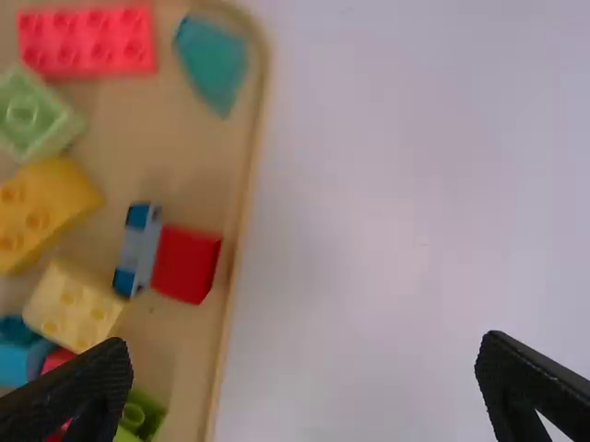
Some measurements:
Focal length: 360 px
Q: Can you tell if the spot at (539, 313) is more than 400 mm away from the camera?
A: no
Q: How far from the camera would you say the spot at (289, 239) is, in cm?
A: It's roughly 20.5 cm from the lens.
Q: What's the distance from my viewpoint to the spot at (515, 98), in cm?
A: It's roughly 20.7 cm from the lens.
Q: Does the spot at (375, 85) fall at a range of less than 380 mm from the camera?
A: yes
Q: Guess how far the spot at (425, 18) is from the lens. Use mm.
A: Roughly 202 mm from the viewpoint.
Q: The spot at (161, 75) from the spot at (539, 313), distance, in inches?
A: 10.2 in or so.
